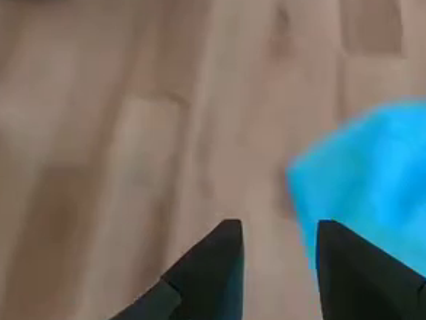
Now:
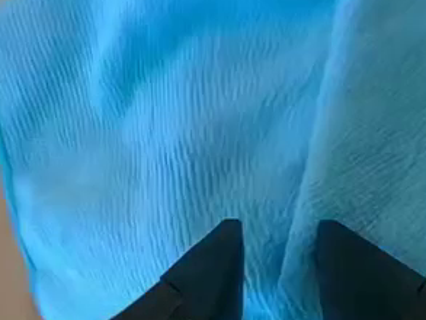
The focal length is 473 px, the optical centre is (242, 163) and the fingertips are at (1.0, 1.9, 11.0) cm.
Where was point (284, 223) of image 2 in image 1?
out of view
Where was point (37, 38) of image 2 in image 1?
[338, 174]
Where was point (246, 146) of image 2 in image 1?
out of view
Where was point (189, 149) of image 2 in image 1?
out of view
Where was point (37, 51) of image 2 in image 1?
[338, 182]
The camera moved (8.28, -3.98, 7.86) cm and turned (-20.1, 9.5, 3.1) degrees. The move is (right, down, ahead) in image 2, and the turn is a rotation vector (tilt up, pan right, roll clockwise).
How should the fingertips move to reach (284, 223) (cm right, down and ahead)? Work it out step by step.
Same point in image 1: out of view, so can't triangulate
Depth ≈ 12.0 cm
Right of the camera = (x − centre x) × depth / focal length = (284 − 242) × 12.0 / 473 = 1.1 cm
Down from the camera = (y − centre y) × depth / focal length = (223 − 163) × 12.0 / 473 = 1.5 cm
Offset = (right, down, depth) − fingertips = (1.1, 1.5, 12.0) − (1.0, 1.9, 11.0) = (0.1, -0.4, 1.0) cm
Would closing now pinch that exact spot? maybe
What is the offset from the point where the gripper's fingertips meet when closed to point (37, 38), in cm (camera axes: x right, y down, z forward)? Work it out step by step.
Same point in image 1: (338, 174)
Lens distortion: small
With the camera's turn undone = (338, 174) rotated by (20.1, -9.5, -3.1) degrees = (256, 0)
Shift in x = 256 − 37 = 219 px
Pixels from centre = 256 − 242 = 14 px
Depth = (focal length × move right − pixels from centre × move ahead) / shift = (473 × 8.28 − 14 × 7.86) / 219 = (3916.44 − 110.04) / 219 = 3806.4 / 219 = 17.4 cm
Right of the camera = (x − centre x) × depth / focal length = (37 − 242) × 17.4 / 473 = -7.5 cm
Down from the camera = (y − centre y) × depth / focal length = (38 − 163) × 17.4 / 473 = -4.6 cm
Offset = (right, down, depth) − fingertips = (-7.5, -4.6, 17.4) − (1.0, 1.9, 11.0) = (-8.5, -6.5, 6.4) cm
Would closing now pinch that exact spot? no
